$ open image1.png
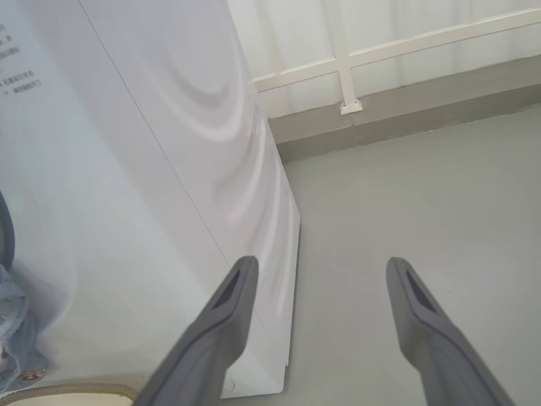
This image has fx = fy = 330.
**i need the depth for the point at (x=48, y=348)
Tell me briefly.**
It's about 40.8 centimeters away.

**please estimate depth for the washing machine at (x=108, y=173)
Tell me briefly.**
Somewhere near 25.9 centimeters.

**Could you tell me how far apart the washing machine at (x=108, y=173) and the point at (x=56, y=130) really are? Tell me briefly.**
Close to 4.1 centimeters.

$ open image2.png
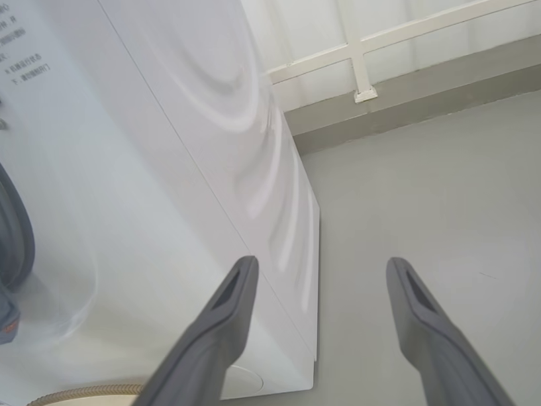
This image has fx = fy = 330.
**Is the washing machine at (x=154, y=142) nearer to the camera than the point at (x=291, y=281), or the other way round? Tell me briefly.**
The washing machine at (x=154, y=142), it seems.

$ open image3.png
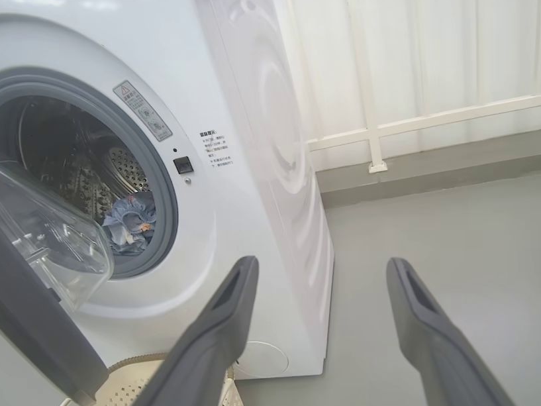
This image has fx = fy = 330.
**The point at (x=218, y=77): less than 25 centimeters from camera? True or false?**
False.

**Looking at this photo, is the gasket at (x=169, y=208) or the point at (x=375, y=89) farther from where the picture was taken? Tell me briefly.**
It's the point at (x=375, y=89).

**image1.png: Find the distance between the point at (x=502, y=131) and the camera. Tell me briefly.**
Around 87.3 centimeters.

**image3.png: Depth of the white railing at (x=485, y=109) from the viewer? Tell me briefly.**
That's 117.5 centimeters.

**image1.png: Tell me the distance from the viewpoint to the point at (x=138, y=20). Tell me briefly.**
About 31.3 centimeters.

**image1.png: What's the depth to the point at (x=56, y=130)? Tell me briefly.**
Roughly 24.4 centimeters.

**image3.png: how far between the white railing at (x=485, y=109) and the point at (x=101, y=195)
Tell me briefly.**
Best guess: 129.0 centimeters.

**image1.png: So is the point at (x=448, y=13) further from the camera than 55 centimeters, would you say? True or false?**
True.

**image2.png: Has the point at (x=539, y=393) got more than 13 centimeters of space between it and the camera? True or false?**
True.

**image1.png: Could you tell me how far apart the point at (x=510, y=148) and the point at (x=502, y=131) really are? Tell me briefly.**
approx 10.3 centimeters

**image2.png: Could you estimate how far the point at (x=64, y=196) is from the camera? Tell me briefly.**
Roughly 28.3 centimeters.

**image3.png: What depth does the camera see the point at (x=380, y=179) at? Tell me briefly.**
The point at (x=380, y=179) sits about 125.0 centimeters away.

